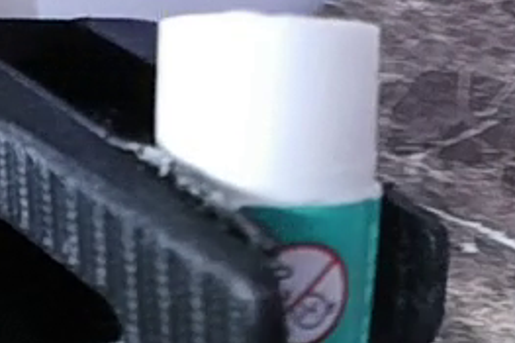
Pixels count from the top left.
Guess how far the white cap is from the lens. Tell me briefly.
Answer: I'd estimate 59 mm.
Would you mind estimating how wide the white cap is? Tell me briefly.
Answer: I'd estimate 21 mm.
